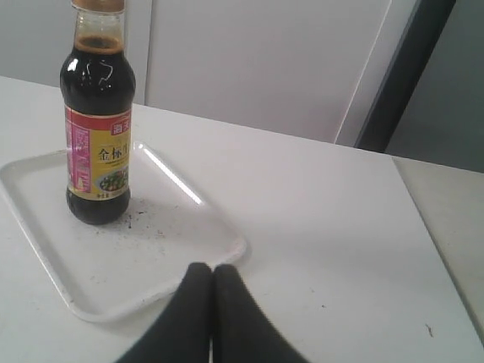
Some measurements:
Which way is the bottle @ x=97, y=136 from the gripper, left or right? Left
Could you work out how far sideways the hand needs to shift to line up with the tray @ x=37, y=229? Left: 0.174 m
fingertips to the bottle @ x=97, y=136, forward component along the gripper's axis only? 0.268 m
How much more forward travel do the fingers need to be level with the tray @ x=37, y=229? 0.284 m
